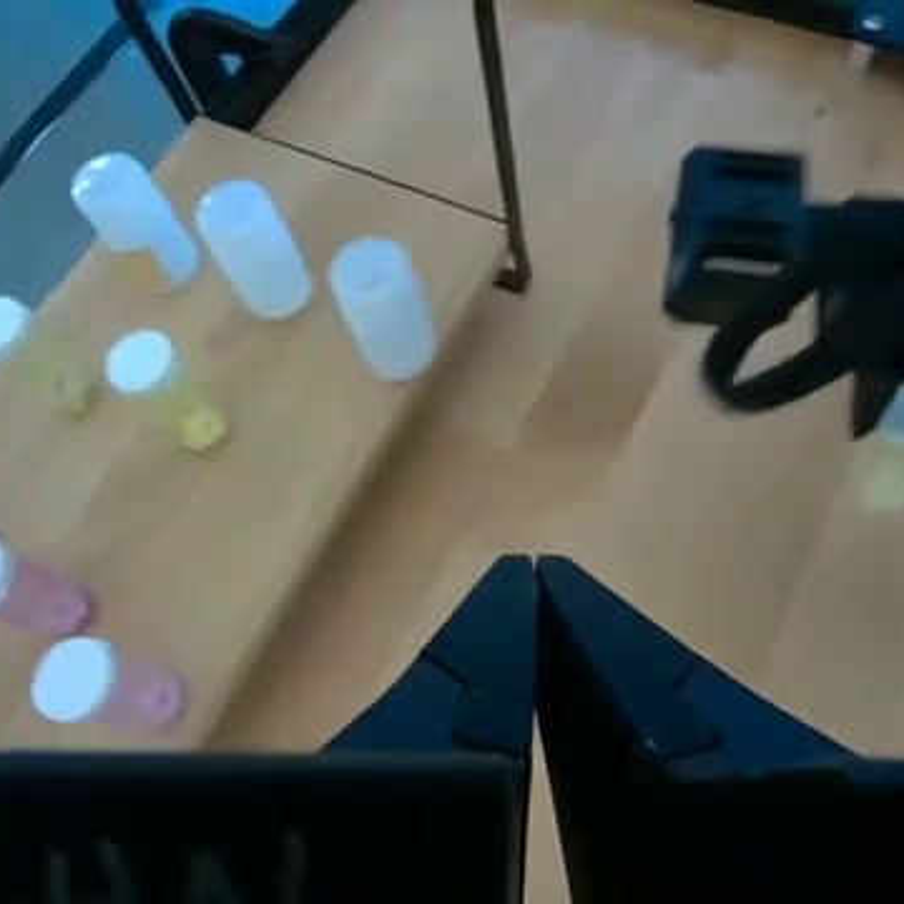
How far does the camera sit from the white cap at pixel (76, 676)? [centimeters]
The camera is 25.9 cm from the white cap at pixel (76, 676).
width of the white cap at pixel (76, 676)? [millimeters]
Somewhere near 27 mm.
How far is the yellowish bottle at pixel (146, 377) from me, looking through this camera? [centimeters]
The camera is 30.2 cm from the yellowish bottle at pixel (146, 377).
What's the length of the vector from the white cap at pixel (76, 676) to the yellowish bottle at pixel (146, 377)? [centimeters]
Around 10.9 cm.
